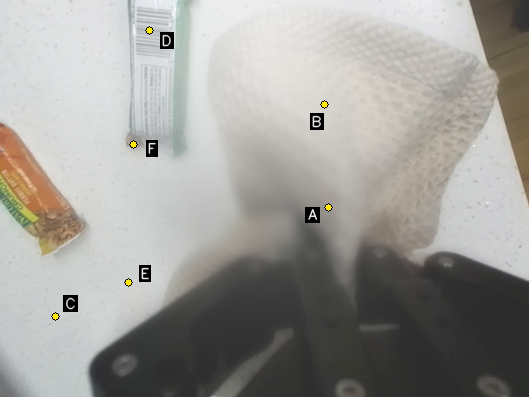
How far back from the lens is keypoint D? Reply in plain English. Looks like 286 millimeters.
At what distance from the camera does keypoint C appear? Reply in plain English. I'd estimate 441 millimeters.
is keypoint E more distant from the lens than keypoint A yes
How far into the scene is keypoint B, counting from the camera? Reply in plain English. 137 millimeters, roughly.
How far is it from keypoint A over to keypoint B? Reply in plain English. 35 millimeters
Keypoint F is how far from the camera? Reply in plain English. The depth is 334 millimeters.
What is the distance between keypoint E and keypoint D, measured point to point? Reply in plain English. They're about 244 millimeters apart.
